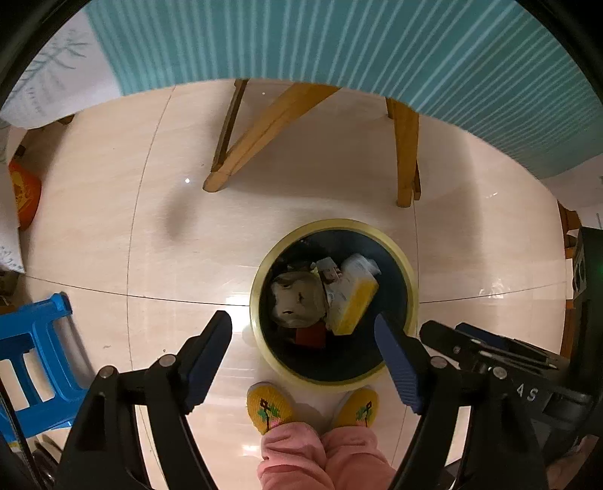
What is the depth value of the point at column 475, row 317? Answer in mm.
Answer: Depth: 590 millimetres.
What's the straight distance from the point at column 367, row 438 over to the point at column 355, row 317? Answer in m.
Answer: Approximately 0.307 metres.
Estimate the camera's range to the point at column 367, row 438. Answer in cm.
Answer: Approximately 38.0 centimetres.
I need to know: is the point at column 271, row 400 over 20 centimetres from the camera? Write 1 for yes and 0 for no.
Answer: 1
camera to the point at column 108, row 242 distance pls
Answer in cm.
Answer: Depth: 47.3 centimetres.
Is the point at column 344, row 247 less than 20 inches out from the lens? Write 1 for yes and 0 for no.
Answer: 1
